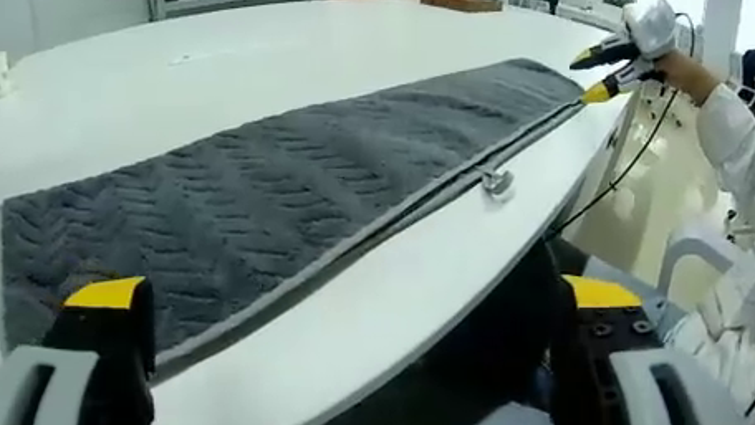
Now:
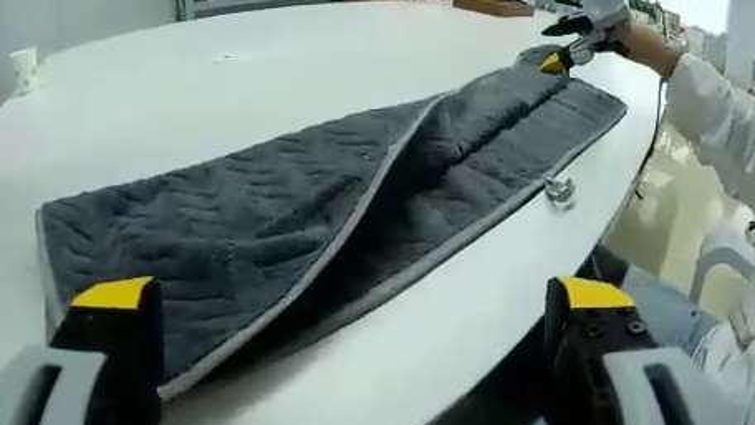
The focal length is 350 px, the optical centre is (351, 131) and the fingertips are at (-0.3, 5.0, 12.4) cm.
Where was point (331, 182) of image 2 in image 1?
[262, 176]
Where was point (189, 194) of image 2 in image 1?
[132, 189]
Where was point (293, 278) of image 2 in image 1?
[220, 265]
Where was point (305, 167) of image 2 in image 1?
[239, 162]
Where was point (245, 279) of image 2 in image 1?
[174, 265]
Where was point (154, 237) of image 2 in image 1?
[97, 228]
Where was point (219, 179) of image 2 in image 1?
[157, 175]
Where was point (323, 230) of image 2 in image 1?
[251, 220]
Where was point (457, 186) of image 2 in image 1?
[392, 175]
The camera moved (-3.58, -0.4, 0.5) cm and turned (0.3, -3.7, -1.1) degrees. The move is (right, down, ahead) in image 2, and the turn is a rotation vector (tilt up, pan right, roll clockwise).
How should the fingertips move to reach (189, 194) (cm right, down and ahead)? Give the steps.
In image 1: (132, 189)
Lens distortion: too large to triangulate
Depth: about 23.3 cm
Right of the camera: about -11.8 cm
Down from the camera: about 4.6 cm
From the fingertips = (right, down, depth) - fingertips = (-11.8, 4.6, 23.3) - (-0.3, 5.0, 12.4) = (-11.5, -0.4, 10.9) cm
Is that point where the fingertips would close? no
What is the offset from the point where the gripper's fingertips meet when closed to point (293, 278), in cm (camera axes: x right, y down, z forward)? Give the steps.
In image 1: (220, 265)
Lens distortion: too large to triangulate
Depth: about 17.2 cm
Right of the camera: about -3.0 cm
Down from the camera: about 7.8 cm
From the fingertips = (right, down, depth) - fingertips = (-3.0, 7.8, 17.2) - (-0.3, 5.0, 12.4) = (-2.7, 2.8, 4.8) cm
Is that point where the fingertips would close? no
